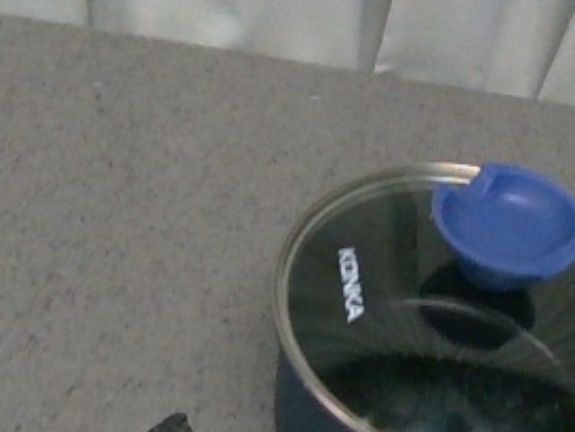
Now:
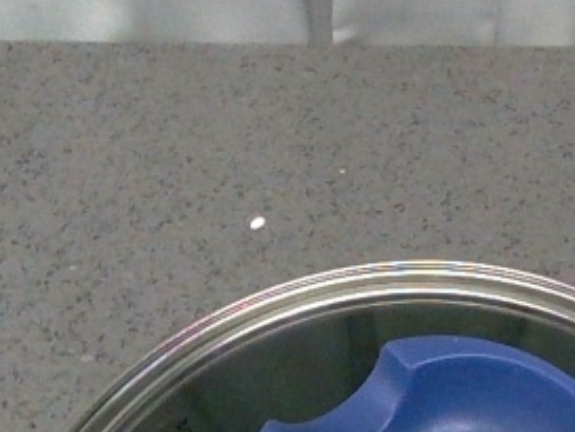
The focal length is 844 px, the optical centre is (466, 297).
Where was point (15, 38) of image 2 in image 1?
[155, 36]
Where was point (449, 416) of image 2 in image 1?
[509, 193]
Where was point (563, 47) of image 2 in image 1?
[524, 97]
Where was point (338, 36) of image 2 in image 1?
[378, 69]
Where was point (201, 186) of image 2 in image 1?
[293, 144]
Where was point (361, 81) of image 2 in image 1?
[393, 98]
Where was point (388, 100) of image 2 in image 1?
[411, 112]
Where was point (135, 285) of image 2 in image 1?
[257, 194]
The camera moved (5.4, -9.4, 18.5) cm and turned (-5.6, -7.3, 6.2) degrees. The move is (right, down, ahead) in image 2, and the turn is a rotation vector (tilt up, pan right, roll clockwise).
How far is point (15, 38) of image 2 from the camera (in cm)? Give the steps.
In image 1: (155, 36)
Lens distortion: small
Without the rotation = (155, 36) rotated by (5.6, 7.3, -6.2) degrees = (234, -15)
Disparity in x = 234 - 15 = 219 px
Pixels from centre = 234 - 466 = -232 px
Depth = (focal length * move right - pixels from centre * move ahead) / disparity = (844 * 5.4 - (-232) * 18.5) / 219 = (4557.6 - (-4292)) / 219 = 8849.6 / 219 = 40.4 cm
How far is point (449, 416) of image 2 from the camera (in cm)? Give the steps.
In image 1: (509, 193)
Lens distortion: small
Without the rotation = (509, 193) rotated by (5.6, 7.3, -6.2) degrees = (603, 96)
Disparity in y = 96 - 416 = -320 px
Pixels from centre = 96 - 297 = -201 px
Depth = (focal length * move down - pixels from centre * move ahead) / disparity = (844 * (-9.4) - (-201) * 18.5) / (-320) = (-7933.6 - (-3718.5)) / (-320) = -4215.1 / (-320) = 13.2 cm
